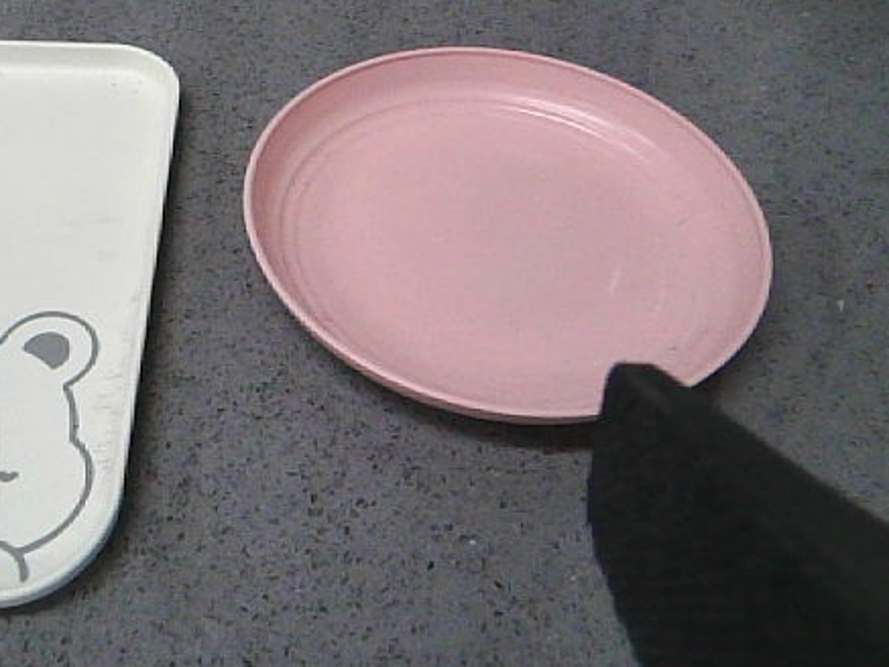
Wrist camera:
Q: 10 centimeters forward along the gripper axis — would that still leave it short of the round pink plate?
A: Yes.
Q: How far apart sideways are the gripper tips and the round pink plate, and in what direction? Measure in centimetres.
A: Something like 8.2 centimeters to the right.
